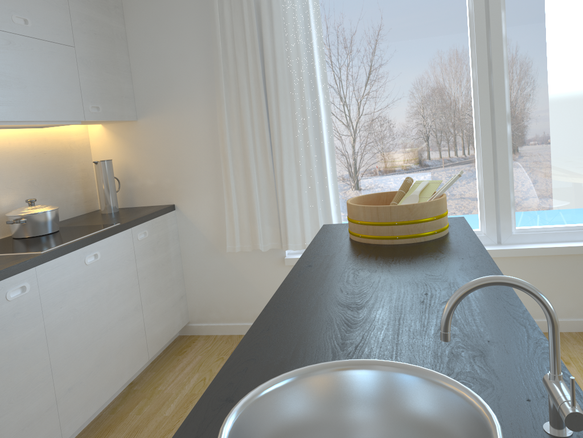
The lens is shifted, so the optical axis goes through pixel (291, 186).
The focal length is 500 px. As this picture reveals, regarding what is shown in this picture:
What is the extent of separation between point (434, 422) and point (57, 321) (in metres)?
1.94

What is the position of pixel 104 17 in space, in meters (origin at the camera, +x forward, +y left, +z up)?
(3.18, 1.18, 1.07)

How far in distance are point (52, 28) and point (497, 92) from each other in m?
2.56

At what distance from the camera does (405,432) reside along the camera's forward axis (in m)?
0.88

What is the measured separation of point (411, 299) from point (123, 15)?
2.98 meters

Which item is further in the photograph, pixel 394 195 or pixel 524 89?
pixel 524 89

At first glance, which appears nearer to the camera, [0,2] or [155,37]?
[0,2]

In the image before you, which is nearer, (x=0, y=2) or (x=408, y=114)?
(x=0, y=2)

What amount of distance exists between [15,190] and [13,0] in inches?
41.0

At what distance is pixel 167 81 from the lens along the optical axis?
3.41 metres

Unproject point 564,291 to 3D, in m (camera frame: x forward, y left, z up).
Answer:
(3.06, -1.66, -0.63)

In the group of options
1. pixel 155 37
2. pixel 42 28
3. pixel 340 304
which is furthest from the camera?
pixel 155 37

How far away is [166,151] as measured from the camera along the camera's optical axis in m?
3.47

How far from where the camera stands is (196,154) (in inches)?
135

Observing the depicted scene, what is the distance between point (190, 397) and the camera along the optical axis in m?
2.74

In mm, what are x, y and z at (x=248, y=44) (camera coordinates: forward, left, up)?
(3188, 272, 899)

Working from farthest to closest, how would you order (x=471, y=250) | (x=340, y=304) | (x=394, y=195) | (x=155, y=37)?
(x=155, y=37)
(x=394, y=195)
(x=471, y=250)
(x=340, y=304)

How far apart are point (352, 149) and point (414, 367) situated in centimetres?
250

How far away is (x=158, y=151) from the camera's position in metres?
3.49

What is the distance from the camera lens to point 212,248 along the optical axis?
3.50 meters

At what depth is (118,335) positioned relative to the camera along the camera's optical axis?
8.95 ft

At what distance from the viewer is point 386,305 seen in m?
1.19

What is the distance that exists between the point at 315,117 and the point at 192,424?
256 cm
